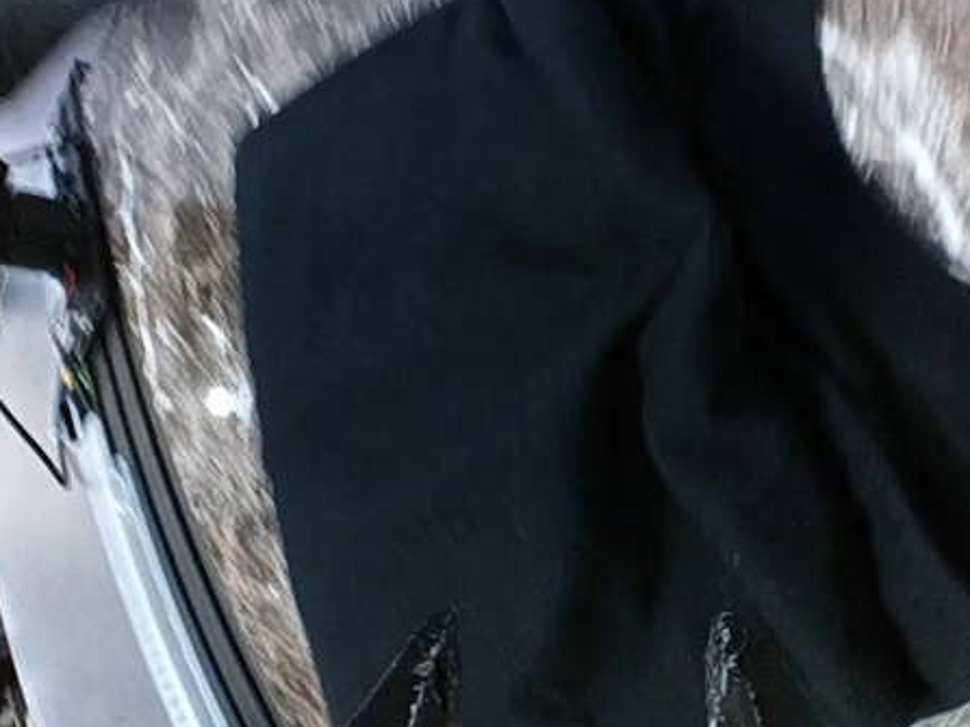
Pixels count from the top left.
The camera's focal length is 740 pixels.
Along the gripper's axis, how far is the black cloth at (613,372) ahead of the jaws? Around 8.4 centimeters
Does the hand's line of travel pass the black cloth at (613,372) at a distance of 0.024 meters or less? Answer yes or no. Yes
